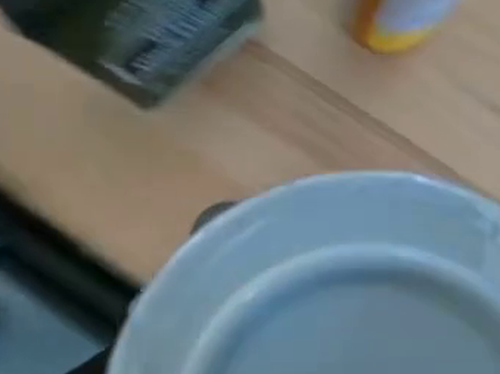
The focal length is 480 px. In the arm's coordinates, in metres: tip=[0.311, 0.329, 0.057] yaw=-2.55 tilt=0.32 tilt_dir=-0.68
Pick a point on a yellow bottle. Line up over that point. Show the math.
Yellow bottle: at (412, 12)
Spot straight below the gripper: (313, 305)
Offset right in the picture ≈ 0.027 m
Offset up in the picture ≈ 0.078 m
Picture right, in the arm's axes = (cos(yaw), sin(yaw)) = (cos(-2.55), sin(-2.55)) = (-0.830, -0.558)
Picture up, in the arm's axes = (-sin(yaw), cos(yaw)) = (0.558, -0.830)
Move = offset right × picture right + offset up × picture up = 0.027 × (-0.830, -0.558) + 0.078 × (0.558, -0.830) = (0.021, -0.080) m
Target = tip + move = (0.311, 0.329) + (0.021, -0.080) = (0.332, 0.249) m
Length of the move = √(0.021² + (-0.080)²) = 0.083 m
Lined up to begin with (within 0.02 m)? 0.083 ≥ 0.02, so no
